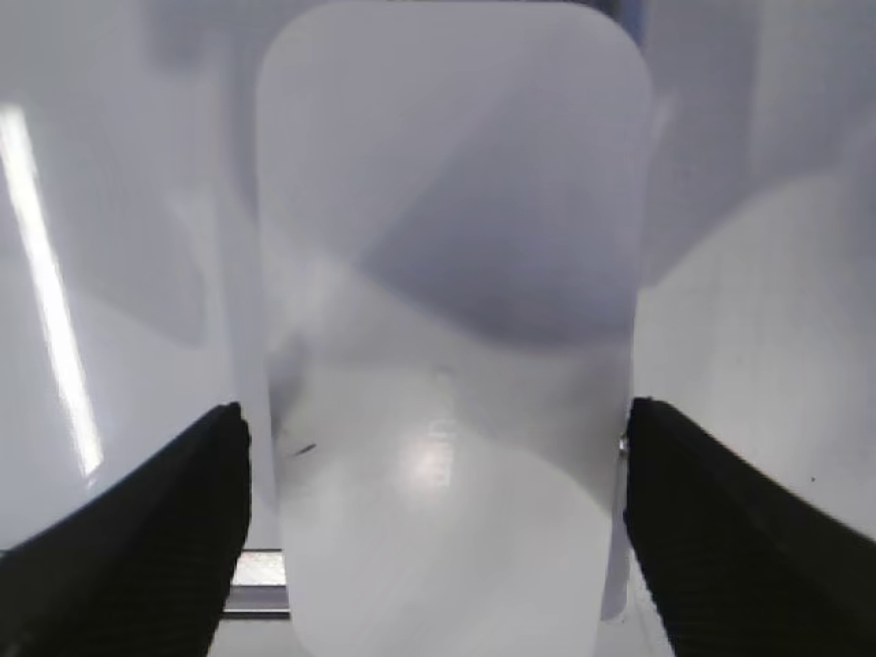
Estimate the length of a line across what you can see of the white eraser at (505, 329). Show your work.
True size ≈ 6.1 cm
Edges: (270, 329), (633, 329)
Size in the image = 633 − 270 = 363 px
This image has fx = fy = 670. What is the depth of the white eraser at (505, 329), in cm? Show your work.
Distance from the camera = focal length × true size ÷ size in the image = 670 × 6.1 ÷ 363 = 11.3 cm
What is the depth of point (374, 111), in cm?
10.8
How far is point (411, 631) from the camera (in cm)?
13.5
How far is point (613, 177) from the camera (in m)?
0.106
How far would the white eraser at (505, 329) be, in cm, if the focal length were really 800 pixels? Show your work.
Distance from the camera = focal length × true size ÷ size in the image = 800 × 6.1 ÷ 363 = 13.4 cm
